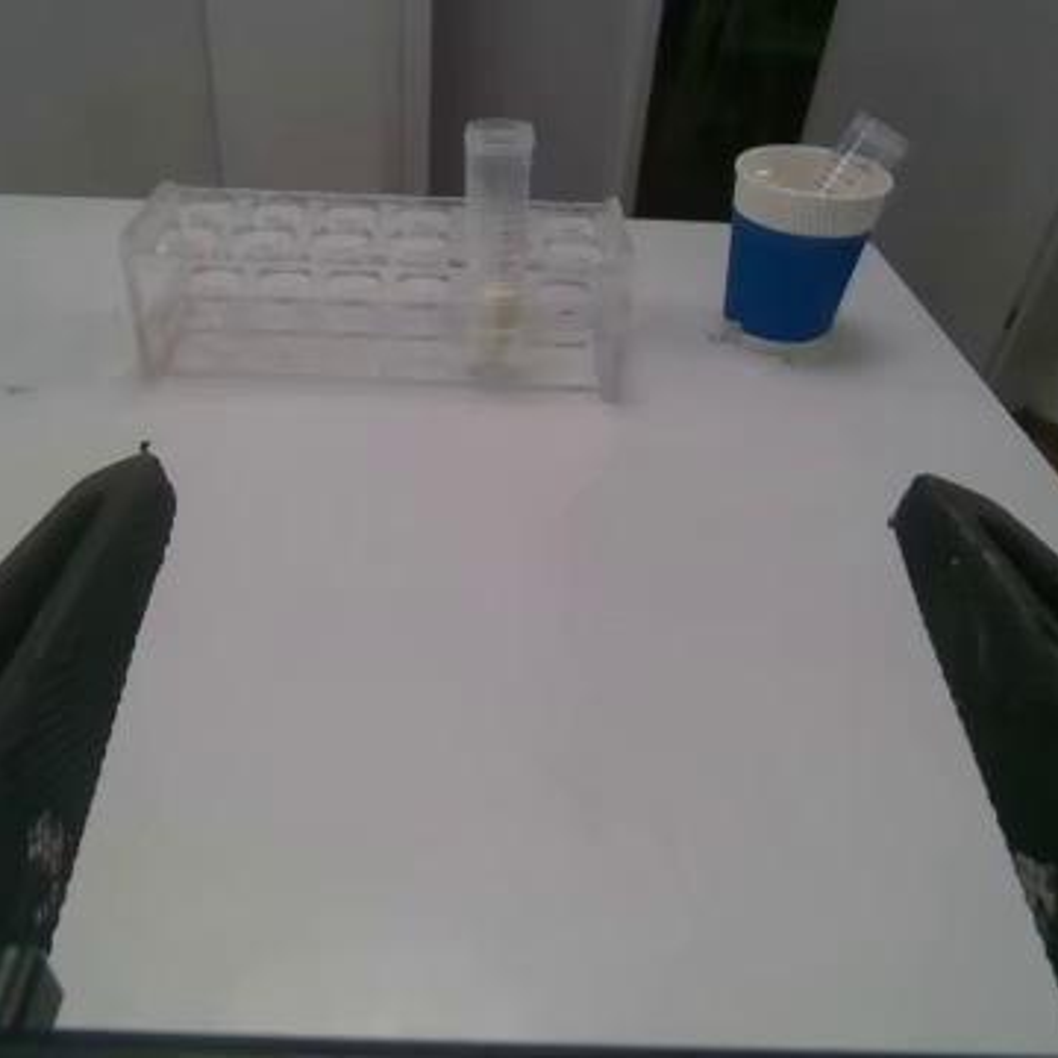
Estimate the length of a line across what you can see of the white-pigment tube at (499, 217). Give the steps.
Physical size ≈ 11.5 cm
Endpoints: (499, 119), (499, 368)
Size in pixels = 368 - 119 = 249 px
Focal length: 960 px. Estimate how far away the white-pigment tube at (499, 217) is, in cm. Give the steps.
Depth = focal length · physical size / size in pixels = 960 · 11.5 / 249 = 44.3 cm
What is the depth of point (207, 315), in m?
0.472
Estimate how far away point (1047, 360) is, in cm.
167.4
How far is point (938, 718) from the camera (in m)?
0.323
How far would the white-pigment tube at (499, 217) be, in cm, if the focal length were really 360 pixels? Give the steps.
Depth = focal length · physical size / size in pixels = 360 · 11.5 / 249 = 16.6 cm
